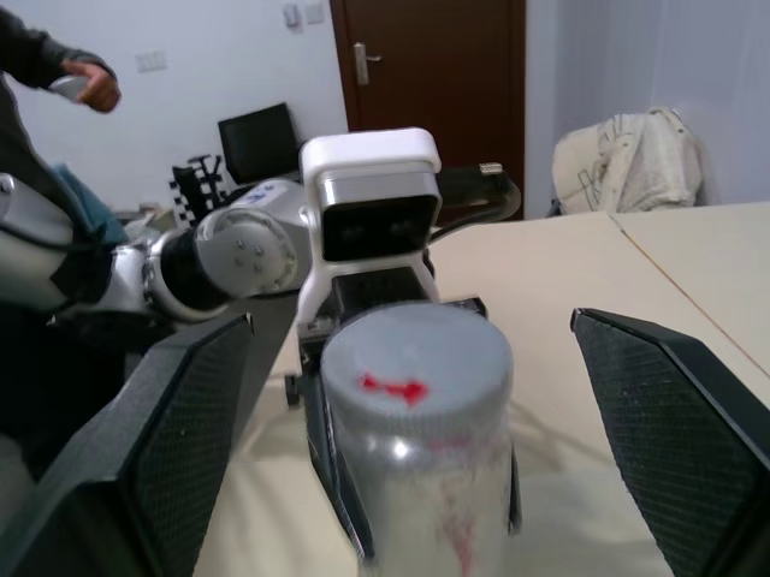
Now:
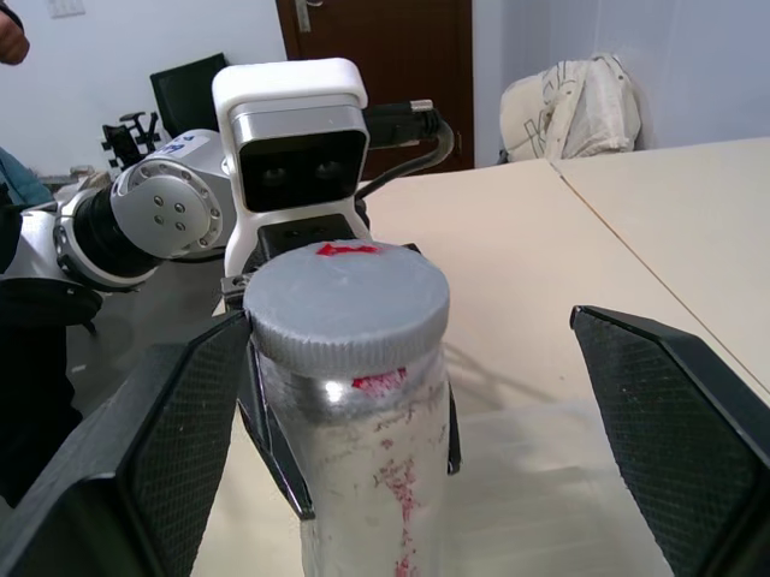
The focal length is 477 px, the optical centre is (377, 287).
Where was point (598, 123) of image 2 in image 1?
[657, 175]
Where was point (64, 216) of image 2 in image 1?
[153, 255]
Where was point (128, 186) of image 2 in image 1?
[213, 231]
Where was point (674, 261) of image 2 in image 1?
[745, 323]
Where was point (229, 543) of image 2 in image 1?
out of view
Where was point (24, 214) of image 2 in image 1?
[118, 252]
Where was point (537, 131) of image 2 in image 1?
[591, 182]
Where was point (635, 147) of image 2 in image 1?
[697, 200]
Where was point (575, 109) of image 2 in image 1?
[632, 162]
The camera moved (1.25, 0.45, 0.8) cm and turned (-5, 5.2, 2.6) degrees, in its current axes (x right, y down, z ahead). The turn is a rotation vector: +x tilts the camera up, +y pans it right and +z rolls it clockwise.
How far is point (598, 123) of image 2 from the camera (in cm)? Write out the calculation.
In image 1: (657, 175)
Lens distortion: small
Without the rotation = (657, 175) rotated by (5, -5.2, -2.6) degrees = (602, 125)
Shift in x = 602 − 598 = 4 px, too small to triangulate
Depth ≈ 102.8 cm
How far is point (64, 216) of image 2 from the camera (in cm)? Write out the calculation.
In image 1: (153, 255)
Lens distortion: small
Without the rotation = (153, 255) rotated by (5, -5.2, -2.6) degrees = (93, 222)
Shift in x = 93 − 64 = 29 px
Pixels from centre = 93 − 377 = -284 px
Depth = (focal length × move right − pixels from centre × move ahead) ÷ shift = (477 × 1.25 − (-284) × 0.8) ÷ 29 = (596.25 − (-227.2)) ÷ 29 = 823.45 ÷ 29 = 28.4 cm
